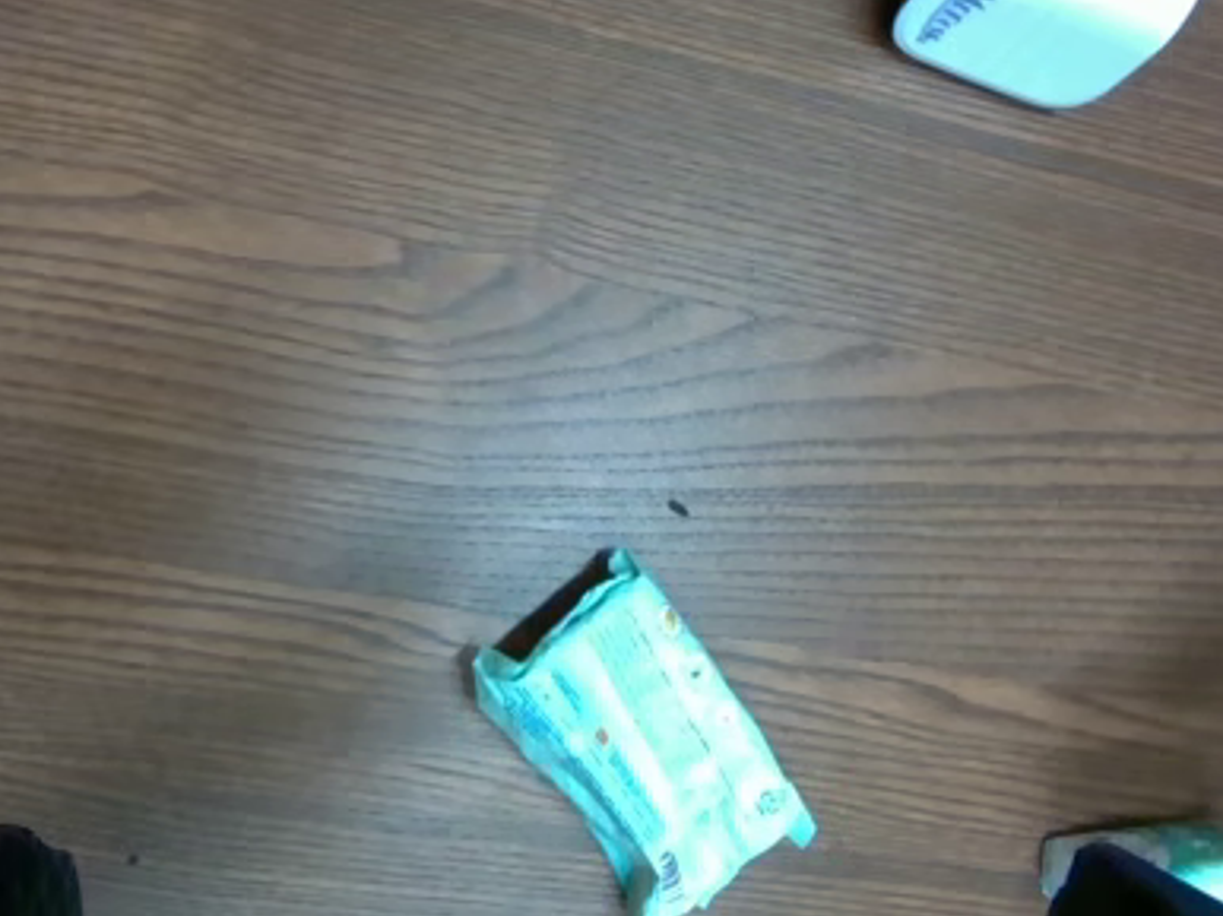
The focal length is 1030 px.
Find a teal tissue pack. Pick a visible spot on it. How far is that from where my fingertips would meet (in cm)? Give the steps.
Where the fingertips would meet: at (547, 891), depth ≈ 9.5 cm
Teal tissue pack: at (603, 692), depth ≈ 33.7 cm
Ahead = object depth - fingertip depth = 33.7 - 9.5 = 24.2 cm
Right of the fingertips ≈ 1.6 cm
Down from the fingertips ≈ 2.0 cm
Distance = √(ahead² + right² + down²) = √(24.2² + 1.6² + 2.0²) = 24.3 cm
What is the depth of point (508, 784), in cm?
36.0
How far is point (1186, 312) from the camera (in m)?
0.42
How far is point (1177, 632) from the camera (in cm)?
41.5
